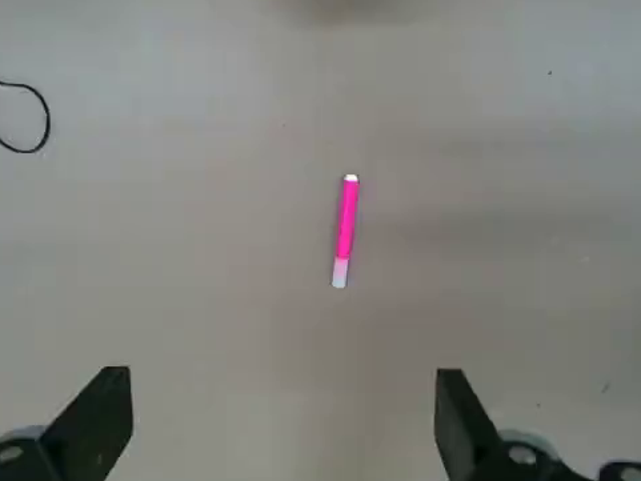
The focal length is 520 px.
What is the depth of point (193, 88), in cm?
57.5
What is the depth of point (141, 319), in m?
0.63
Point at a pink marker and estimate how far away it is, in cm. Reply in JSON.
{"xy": [352, 181], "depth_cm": 58.8}
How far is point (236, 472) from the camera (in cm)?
67.0
